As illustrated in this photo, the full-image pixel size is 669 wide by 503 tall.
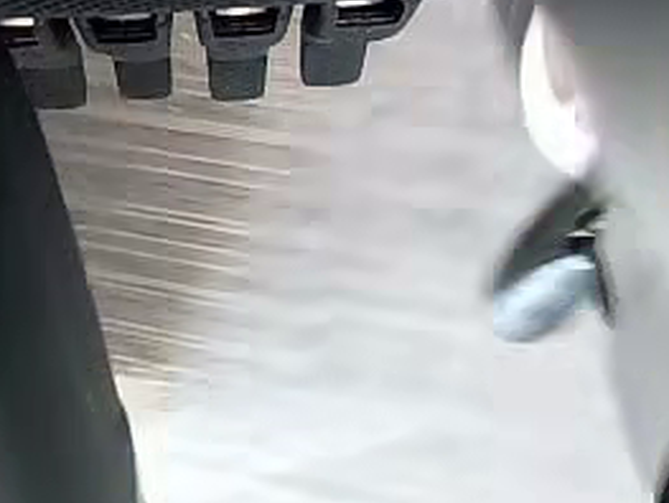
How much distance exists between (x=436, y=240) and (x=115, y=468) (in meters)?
0.609

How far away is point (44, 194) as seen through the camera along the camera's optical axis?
0.067 m

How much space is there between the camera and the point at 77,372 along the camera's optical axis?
0.070m

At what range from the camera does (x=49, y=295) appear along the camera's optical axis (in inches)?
2.52

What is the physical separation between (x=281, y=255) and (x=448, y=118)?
0.187 m

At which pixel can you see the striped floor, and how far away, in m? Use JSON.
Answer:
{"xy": [321, 346], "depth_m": 0.735}

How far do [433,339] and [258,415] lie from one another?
186 millimetres

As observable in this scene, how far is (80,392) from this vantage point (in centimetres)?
7.0

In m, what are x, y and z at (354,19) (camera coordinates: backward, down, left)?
(-0.107, -0.032, -0.003)

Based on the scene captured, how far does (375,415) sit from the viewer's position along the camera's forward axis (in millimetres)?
769

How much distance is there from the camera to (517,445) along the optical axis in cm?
77.7

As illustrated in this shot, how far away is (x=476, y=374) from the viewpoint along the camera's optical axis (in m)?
0.743

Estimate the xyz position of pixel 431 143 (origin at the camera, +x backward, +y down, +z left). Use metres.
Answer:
(-0.636, -0.087, -0.076)

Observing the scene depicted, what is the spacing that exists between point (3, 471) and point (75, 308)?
0.063 feet

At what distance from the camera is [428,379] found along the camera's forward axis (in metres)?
0.749
